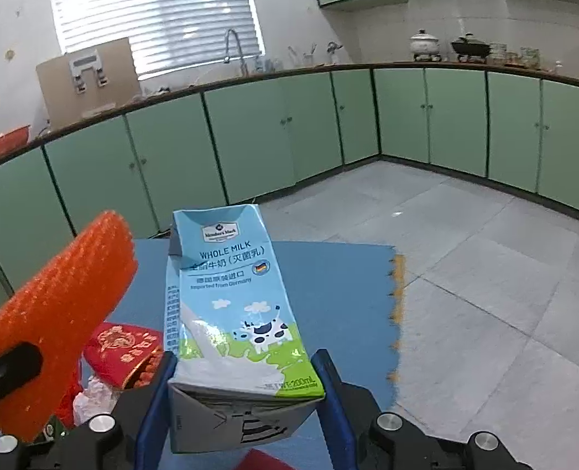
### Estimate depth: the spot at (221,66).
2115 mm

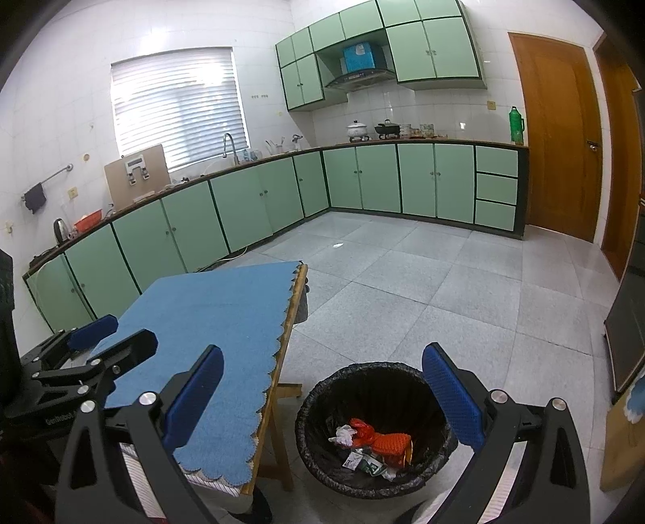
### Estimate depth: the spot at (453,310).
1120 mm

